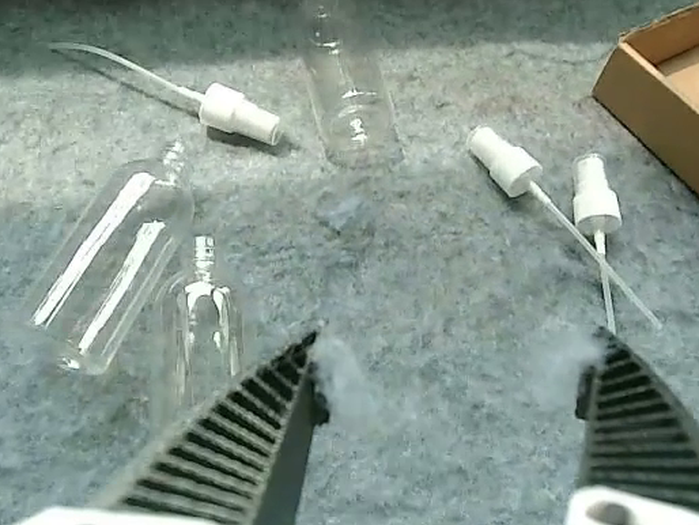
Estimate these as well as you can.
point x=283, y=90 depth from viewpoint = 14 inches
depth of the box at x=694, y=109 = 13 inches
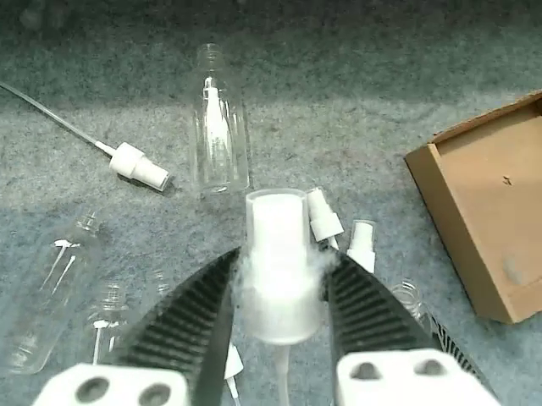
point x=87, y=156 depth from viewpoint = 12 inches
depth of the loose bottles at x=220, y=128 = 12 inches
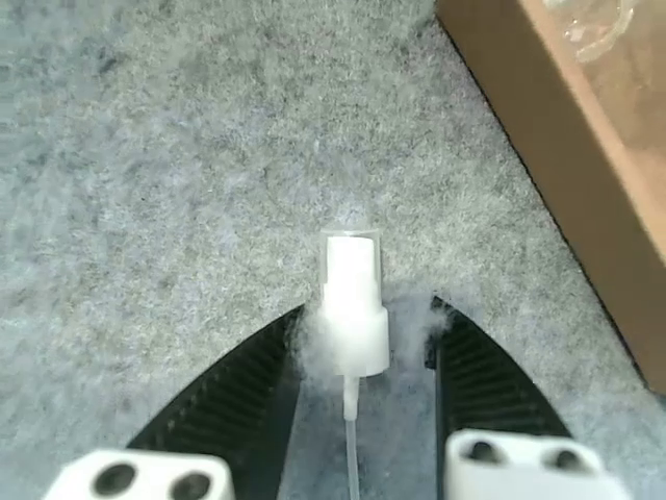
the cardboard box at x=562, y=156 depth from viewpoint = 5 inches
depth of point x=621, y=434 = 7 inches
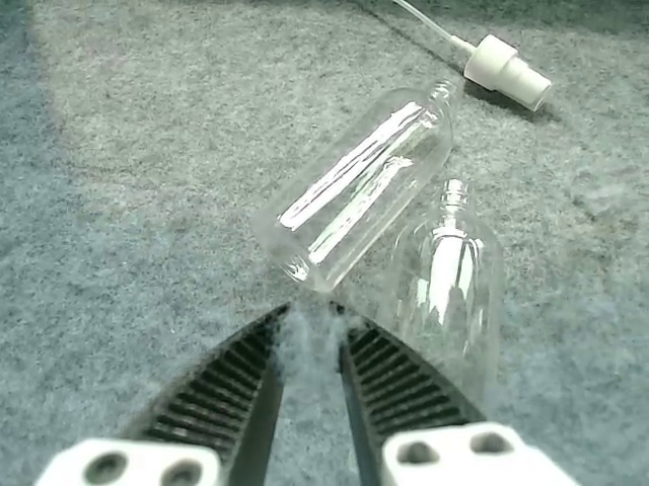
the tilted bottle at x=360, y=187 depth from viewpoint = 7 inches
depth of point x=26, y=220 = 8 inches
